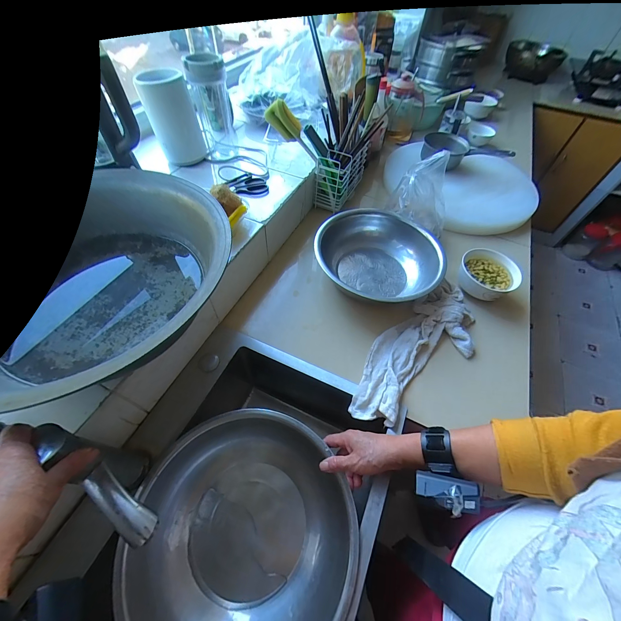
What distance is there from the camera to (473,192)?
84.4 centimetres

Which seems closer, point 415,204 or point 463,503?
point 463,503

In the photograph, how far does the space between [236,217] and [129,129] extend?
25.7 cm

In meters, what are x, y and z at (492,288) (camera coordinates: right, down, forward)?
(0.398, -0.049, 0.609)

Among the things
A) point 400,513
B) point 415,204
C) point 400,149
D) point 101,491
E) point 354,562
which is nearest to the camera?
point 101,491

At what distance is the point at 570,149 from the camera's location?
1447 millimetres

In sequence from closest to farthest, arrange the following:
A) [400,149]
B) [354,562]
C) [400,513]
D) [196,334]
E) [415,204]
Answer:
1. [354,562]
2. [196,334]
3. [415,204]
4. [400,149]
5. [400,513]

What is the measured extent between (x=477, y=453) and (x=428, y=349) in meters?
0.244

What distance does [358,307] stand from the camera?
661 mm

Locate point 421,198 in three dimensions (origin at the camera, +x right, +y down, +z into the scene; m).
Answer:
(0.258, -0.260, 0.647)

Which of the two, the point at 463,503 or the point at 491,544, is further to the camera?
the point at 463,503

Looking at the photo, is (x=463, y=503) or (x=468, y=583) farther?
(x=463, y=503)

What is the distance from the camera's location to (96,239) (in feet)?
1.693

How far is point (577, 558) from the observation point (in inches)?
6.84

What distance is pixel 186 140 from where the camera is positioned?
0.719 metres

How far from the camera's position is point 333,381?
1.677 ft

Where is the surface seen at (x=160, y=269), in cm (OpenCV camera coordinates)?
(-26.5, -7.2, 49.3)

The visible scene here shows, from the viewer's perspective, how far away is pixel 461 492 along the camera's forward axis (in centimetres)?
32.2

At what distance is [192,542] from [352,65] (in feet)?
4.011

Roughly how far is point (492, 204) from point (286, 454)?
2.924 ft

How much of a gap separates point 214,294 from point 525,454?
0.505 meters

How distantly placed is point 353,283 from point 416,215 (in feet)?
0.763

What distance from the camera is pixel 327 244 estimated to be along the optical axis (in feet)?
2.091
